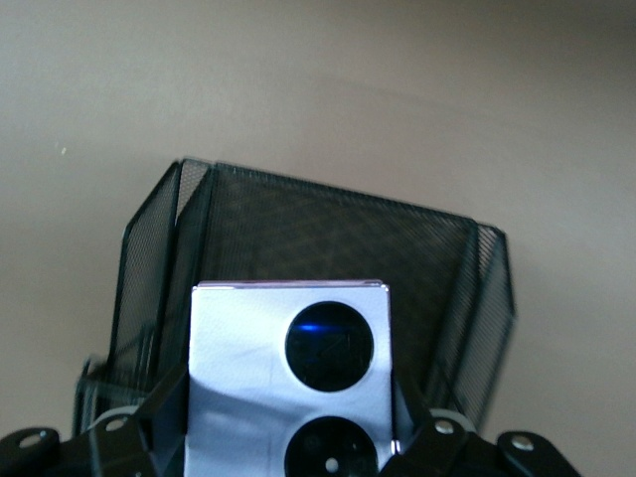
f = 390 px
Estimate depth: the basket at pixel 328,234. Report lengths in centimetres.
The depth is 35.1 centimetres.
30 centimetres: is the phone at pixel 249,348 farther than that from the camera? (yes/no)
no
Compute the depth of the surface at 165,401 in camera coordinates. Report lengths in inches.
It's 4.9 inches away.
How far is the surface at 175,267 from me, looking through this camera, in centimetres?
Depth: 31.7 centimetres.
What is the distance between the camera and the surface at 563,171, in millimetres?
It's about 331 millimetres away.
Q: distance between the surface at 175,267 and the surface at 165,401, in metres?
I'd say 0.207 metres.
